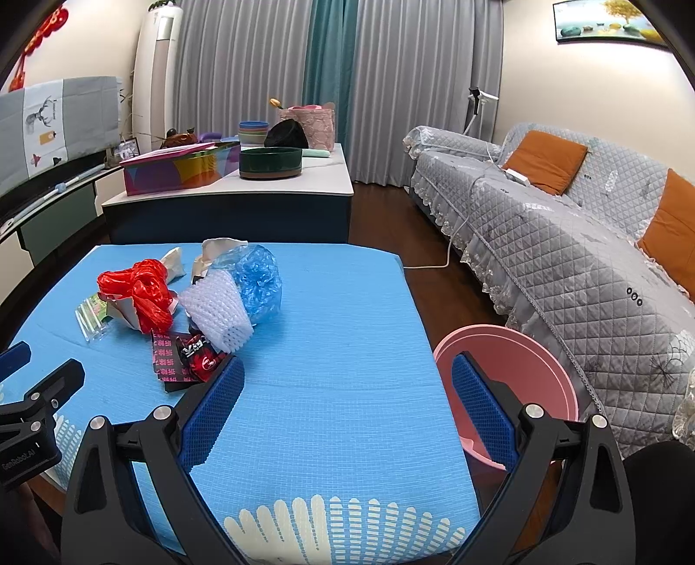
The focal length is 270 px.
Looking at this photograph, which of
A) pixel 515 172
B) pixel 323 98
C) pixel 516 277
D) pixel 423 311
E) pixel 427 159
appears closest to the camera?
pixel 516 277

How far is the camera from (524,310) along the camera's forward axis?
63.2 cm

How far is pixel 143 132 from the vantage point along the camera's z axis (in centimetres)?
128.7

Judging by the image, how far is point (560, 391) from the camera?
0.291 metres

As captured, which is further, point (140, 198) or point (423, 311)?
point (423, 311)

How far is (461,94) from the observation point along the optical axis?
175.2cm

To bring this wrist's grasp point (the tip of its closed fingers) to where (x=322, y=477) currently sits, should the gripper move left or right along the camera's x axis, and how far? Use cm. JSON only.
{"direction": "left", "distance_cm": 2.1}

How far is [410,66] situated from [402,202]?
1.230m

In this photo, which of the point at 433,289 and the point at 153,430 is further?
the point at 433,289

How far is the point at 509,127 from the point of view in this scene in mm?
1635

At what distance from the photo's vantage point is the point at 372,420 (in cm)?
21.8

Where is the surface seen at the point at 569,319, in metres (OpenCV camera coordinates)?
(0.515, 0.078, 0.456)

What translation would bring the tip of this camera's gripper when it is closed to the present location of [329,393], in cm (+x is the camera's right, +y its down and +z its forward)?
(-1.8, 6.6, 11.1)

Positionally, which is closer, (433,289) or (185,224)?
(185,224)

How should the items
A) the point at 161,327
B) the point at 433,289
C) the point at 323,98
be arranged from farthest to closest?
1. the point at 323,98
2. the point at 433,289
3. the point at 161,327

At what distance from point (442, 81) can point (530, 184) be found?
1.360 metres

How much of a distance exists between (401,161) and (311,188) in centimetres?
195.4

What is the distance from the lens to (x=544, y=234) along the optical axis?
21.82 inches

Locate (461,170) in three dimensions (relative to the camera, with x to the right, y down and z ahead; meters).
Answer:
(0.515, -0.518, 1.048)

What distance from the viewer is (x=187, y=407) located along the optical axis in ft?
0.219

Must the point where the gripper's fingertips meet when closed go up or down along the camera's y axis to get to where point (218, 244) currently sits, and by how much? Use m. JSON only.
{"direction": "up", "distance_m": 0.091}

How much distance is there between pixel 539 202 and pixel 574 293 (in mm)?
422

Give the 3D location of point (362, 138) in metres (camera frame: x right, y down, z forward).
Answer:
(0.129, -1.225, 1.995)

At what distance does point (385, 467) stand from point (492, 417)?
0.513ft

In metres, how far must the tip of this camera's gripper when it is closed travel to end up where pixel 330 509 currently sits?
0.133

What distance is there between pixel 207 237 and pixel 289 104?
75.60 inches

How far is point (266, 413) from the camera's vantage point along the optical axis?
0.214 metres
